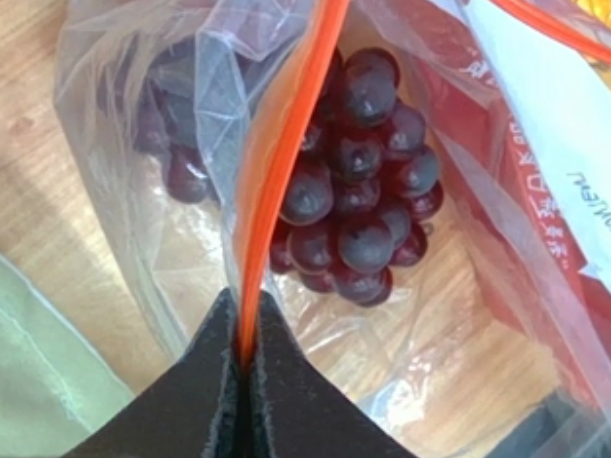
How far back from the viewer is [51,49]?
300mm

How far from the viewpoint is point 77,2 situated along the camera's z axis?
11.59 inches

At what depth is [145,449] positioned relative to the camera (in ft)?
0.265

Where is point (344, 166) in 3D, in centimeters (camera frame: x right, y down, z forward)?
(1.3, -2.2, 29.2)

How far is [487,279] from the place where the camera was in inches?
15.53

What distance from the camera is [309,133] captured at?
0.940ft

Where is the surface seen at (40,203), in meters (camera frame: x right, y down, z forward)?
(-0.099, -0.010, 0.308)

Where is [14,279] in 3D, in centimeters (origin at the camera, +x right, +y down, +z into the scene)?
(-8.8, 1.5, 24.8)

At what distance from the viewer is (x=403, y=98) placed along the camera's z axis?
11.47 inches

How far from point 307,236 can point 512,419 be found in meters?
0.183

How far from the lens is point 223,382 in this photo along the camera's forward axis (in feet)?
0.335

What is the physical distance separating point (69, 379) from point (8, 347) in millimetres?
24

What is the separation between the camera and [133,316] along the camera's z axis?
1.086ft

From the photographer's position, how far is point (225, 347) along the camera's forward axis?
4.57 inches
